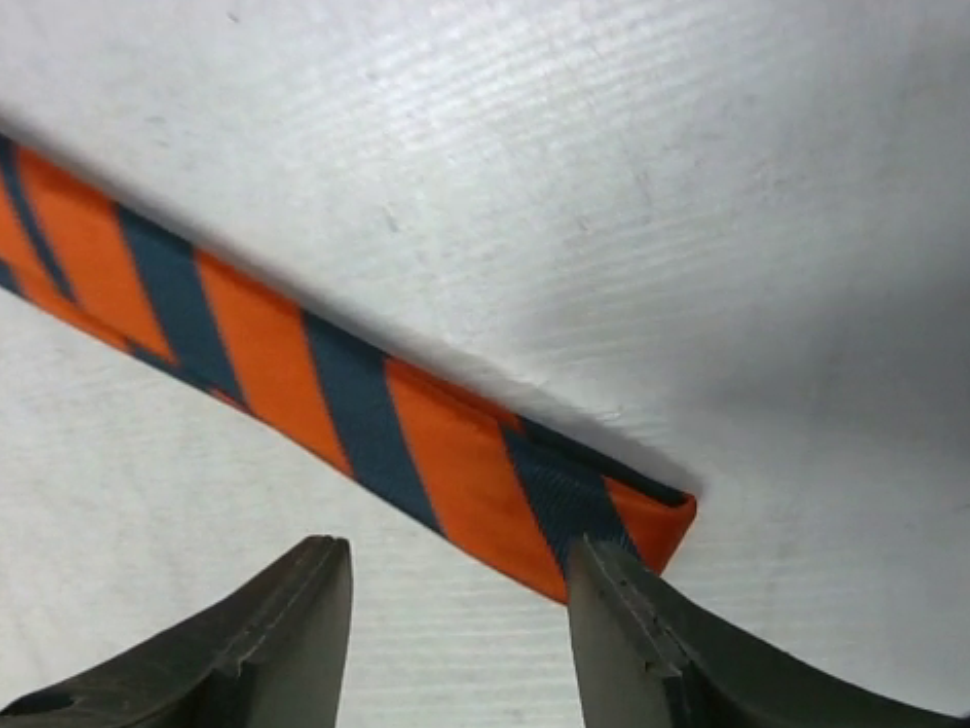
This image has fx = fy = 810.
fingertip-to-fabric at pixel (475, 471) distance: 5cm
